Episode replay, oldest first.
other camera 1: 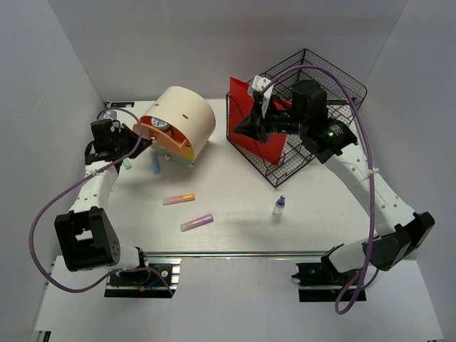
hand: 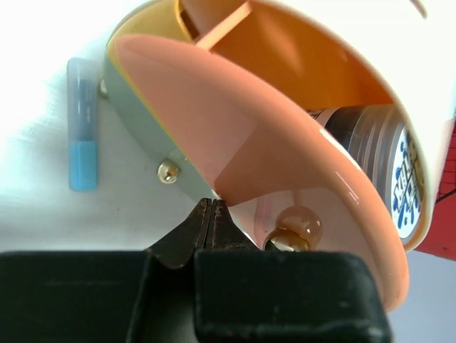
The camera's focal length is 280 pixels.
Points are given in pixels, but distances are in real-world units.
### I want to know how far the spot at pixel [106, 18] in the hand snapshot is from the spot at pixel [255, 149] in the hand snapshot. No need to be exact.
Taking depth into account, the spot at pixel [106, 18] in the hand snapshot and the spot at pixel [255, 149] in the hand snapshot are 0.25 meters apart.

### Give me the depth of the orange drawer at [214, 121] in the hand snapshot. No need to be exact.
The orange drawer at [214, 121] in the hand snapshot sits 0.11 meters from the camera.

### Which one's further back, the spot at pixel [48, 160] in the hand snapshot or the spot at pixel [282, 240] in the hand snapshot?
Of the spot at pixel [48, 160] in the hand snapshot and the spot at pixel [282, 240] in the hand snapshot, the more distant from the viewpoint is the spot at pixel [48, 160] in the hand snapshot.

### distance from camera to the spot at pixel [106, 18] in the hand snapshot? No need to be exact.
The z-distance from the camera to the spot at pixel [106, 18] in the hand snapshot is 0.27 meters.

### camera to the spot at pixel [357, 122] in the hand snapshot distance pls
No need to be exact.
From where the picture was taken, the spot at pixel [357, 122] in the hand snapshot is about 0.13 meters away.

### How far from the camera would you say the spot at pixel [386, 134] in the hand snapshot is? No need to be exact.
The estimated depth of the spot at pixel [386, 134] in the hand snapshot from the camera is 0.12 meters.

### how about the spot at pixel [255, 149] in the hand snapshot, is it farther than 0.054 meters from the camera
yes

